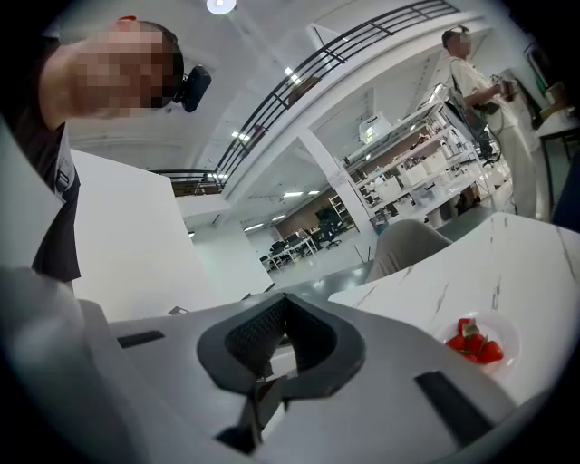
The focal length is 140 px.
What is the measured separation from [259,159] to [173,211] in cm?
201.5

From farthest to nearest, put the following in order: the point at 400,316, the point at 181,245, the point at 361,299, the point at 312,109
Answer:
the point at 312,109
the point at 181,245
the point at 361,299
the point at 400,316

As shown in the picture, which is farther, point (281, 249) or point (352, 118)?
point (281, 249)

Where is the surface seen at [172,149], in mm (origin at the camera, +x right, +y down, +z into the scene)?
(-3938, -2725, 3381)

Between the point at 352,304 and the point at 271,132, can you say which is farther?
the point at 271,132

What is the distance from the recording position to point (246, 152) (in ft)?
9.376

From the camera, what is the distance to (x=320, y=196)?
604.2 centimetres

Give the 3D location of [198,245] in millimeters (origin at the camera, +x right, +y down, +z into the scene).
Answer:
(-2583, 442, 3491)

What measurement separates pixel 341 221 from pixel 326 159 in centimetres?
450.7

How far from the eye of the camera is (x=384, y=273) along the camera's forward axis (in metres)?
0.620

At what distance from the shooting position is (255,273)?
4419 mm

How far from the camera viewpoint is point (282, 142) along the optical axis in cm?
217.6

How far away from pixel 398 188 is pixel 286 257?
18.706ft

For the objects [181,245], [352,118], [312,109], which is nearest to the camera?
[181,245]

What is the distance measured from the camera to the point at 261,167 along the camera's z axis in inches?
99.52

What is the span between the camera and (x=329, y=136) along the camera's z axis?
9.135 ft

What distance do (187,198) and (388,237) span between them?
11.219ft

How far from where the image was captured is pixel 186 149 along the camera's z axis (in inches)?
143.46

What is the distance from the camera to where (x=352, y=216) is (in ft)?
6.358

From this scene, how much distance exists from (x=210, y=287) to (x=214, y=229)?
3650mm

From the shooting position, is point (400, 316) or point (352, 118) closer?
point (400, 316)

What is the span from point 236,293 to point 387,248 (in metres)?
4.050

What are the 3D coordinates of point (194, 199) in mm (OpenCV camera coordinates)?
(-2102, -662, 2646)
